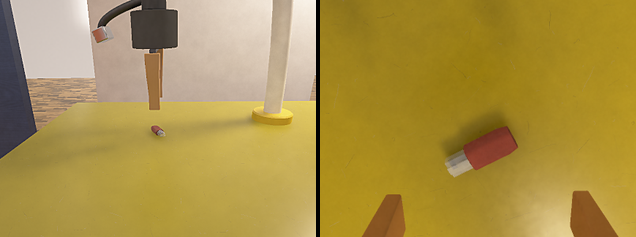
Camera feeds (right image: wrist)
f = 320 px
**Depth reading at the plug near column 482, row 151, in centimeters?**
19.6

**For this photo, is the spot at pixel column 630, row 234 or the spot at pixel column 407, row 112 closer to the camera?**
spot at pixel column 407, row 112

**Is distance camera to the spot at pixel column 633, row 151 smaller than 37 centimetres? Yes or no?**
yes

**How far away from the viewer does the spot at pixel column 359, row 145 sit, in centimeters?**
20.7

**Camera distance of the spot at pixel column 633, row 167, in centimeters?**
21.5

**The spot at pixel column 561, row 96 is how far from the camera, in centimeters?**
19.6

